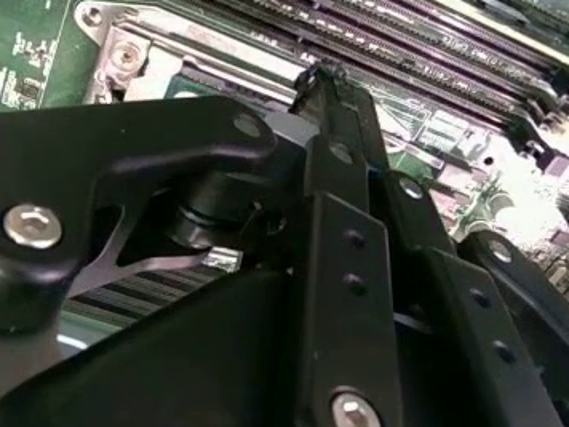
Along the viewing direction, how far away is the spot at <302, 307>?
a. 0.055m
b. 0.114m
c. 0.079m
c
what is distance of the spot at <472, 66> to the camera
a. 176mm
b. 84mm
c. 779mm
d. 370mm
a
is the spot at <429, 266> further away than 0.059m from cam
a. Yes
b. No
a
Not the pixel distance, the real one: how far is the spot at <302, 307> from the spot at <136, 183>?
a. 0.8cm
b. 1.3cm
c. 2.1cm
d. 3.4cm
d
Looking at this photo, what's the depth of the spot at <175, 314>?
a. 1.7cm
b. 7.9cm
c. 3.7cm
b
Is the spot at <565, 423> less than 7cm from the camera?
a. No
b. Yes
a
